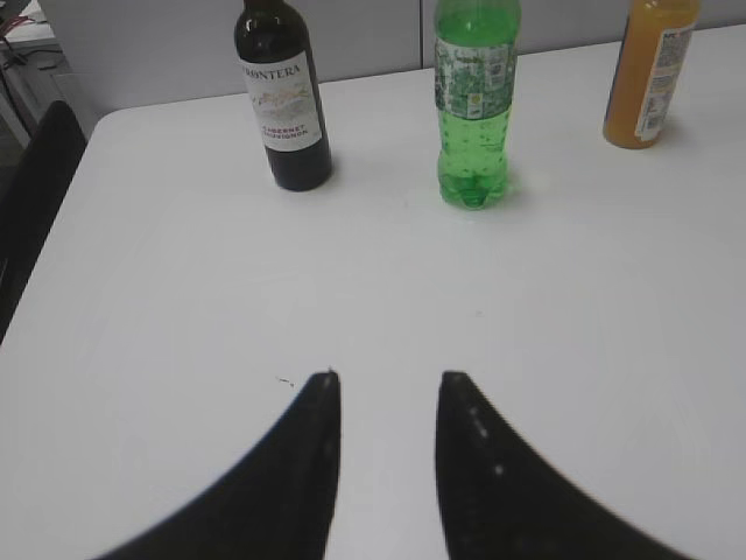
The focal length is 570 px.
Input: Whether the sprite bottle at (474, 29) is to the gripper's right. Reply YES or NO.
Output: YES
Input: What's the z-distance of the sprite bottle at (474, 29) from the camera?
Output: 40.6cm
